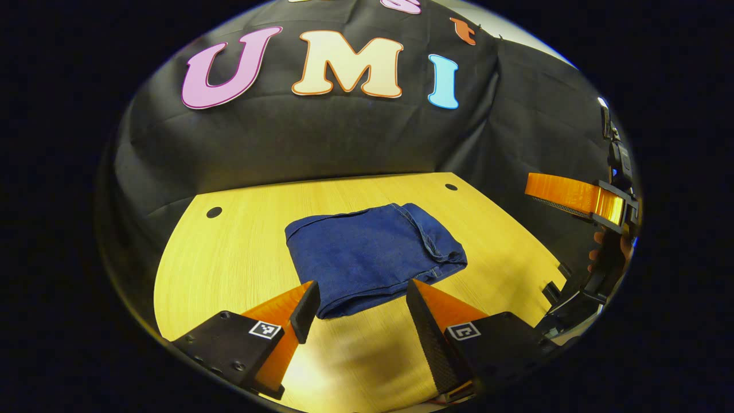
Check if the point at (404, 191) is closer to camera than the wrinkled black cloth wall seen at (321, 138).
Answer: no
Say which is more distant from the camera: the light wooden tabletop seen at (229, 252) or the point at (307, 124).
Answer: the point at (307, 124)
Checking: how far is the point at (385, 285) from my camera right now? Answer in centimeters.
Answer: approx. 26.3 cm
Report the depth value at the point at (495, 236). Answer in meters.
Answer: approx. 0.442 m
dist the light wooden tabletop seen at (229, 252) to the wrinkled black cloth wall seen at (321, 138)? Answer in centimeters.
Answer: approx. 41.3 cm
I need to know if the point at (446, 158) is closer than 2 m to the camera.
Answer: yes
